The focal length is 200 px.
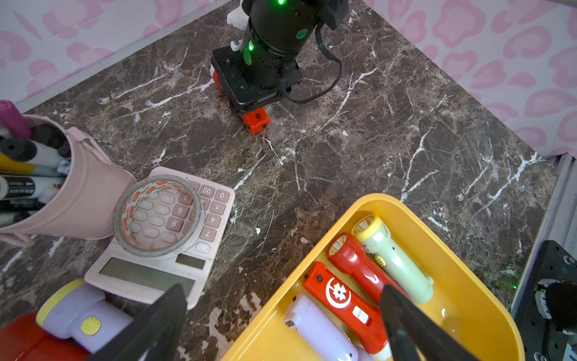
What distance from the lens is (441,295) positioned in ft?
0.936

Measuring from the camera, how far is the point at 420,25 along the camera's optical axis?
0.471 meters

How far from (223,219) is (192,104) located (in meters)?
0.186

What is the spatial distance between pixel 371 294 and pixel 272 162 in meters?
0.218

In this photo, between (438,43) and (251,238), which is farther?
(438,43)

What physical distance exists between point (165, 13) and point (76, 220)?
1.208 feet

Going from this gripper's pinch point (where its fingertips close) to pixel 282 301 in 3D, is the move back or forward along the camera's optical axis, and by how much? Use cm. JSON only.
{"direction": "forward", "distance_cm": 16.4}

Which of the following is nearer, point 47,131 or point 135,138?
point 47,131

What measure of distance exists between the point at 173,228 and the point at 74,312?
110 mm

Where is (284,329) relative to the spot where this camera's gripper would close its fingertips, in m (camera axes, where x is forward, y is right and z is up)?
(0.159, 0.002, -0.127)

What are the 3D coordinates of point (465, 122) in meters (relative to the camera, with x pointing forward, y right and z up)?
(0.407, 0.368, 0.106)

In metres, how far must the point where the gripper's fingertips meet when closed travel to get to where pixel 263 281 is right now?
0.193

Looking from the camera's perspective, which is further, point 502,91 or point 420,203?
point 502,91

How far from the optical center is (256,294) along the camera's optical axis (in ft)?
0.867

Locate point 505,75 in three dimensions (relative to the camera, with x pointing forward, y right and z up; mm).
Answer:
(425, 469, 205)

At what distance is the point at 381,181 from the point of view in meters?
0.339

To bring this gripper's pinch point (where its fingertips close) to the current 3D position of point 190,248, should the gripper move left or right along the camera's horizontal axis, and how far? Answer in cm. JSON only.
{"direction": "left", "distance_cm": 11.2}

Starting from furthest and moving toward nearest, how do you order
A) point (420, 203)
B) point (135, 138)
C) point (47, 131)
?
point (420, 203) > point (135, 138) > point (47, 131)

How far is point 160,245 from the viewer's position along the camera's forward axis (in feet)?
0.790

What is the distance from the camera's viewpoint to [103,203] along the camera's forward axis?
212 millimetres

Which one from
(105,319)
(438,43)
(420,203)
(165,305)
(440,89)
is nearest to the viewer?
(165,305)

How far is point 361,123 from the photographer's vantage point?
367 mm

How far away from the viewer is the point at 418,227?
0.250 meters

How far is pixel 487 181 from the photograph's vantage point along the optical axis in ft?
1.226

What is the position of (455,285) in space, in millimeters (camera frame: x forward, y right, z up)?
(260, 223, -129)

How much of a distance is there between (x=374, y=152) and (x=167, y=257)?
34.1cm

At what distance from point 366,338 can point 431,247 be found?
13.0cm
